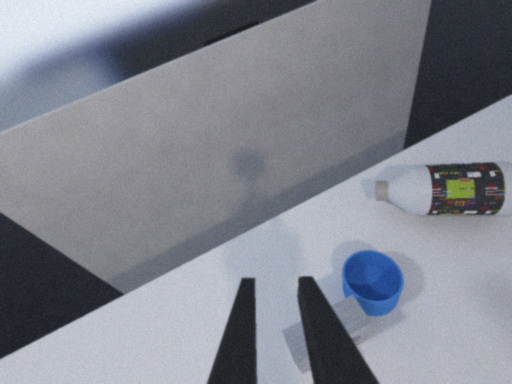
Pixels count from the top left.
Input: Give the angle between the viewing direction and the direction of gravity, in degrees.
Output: 46
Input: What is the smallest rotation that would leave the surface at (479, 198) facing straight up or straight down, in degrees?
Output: 63
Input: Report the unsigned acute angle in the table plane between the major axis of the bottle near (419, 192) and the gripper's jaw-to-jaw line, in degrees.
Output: 13
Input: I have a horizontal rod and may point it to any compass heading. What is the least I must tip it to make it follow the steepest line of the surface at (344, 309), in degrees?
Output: 0
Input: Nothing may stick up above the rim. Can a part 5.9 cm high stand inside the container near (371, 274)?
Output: No
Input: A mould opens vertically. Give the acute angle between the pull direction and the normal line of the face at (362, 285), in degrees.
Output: 0
